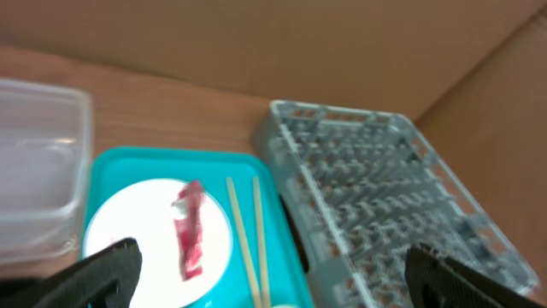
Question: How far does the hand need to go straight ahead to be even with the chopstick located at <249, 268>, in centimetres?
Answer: approximately 23.5 cm

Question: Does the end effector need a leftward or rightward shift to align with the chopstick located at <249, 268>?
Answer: left

